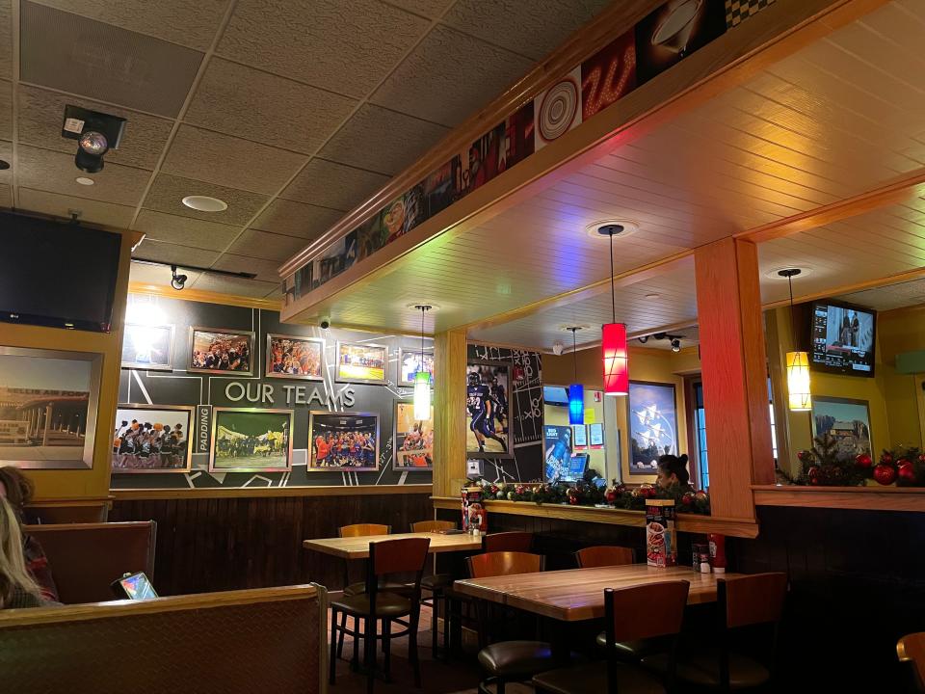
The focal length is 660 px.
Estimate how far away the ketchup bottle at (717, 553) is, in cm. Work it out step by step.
Edges: (716, 533), (718, 573)
Actual span: about 20.8 cm
Span in the image = sqrt((718 - 716)^2 + (573 - 533)^2) = 40 px
Distance = focal length * actual span / span in the image = 660 * 20.8 / 40 = 343.2 cm
